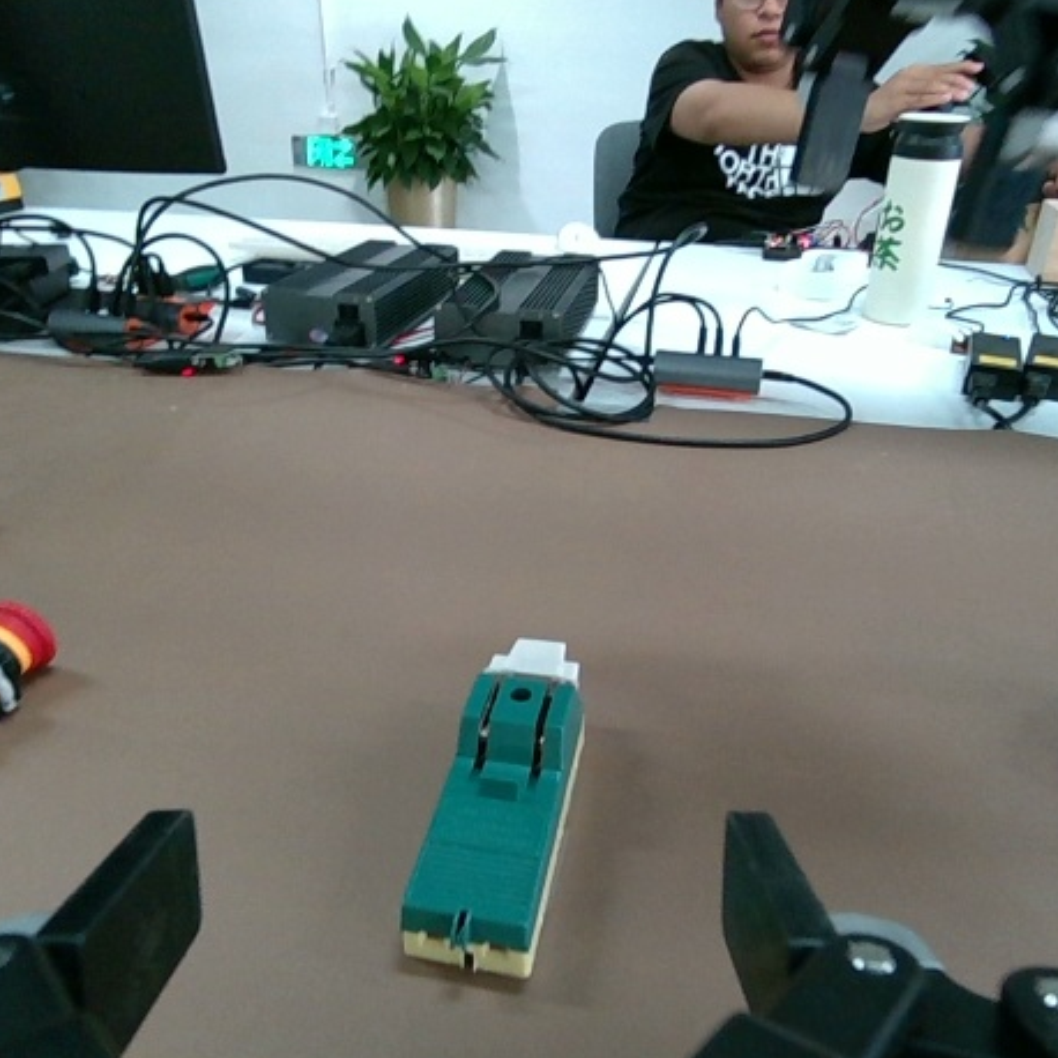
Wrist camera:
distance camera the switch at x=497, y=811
12.6 inches.
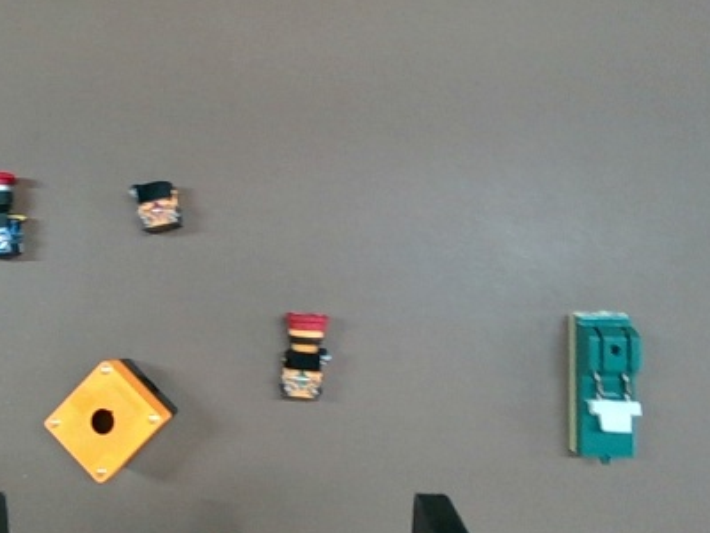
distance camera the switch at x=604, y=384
22.3 inches.
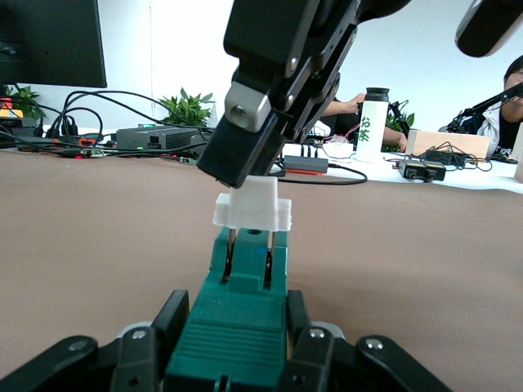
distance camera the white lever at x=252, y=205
6.8 inches.
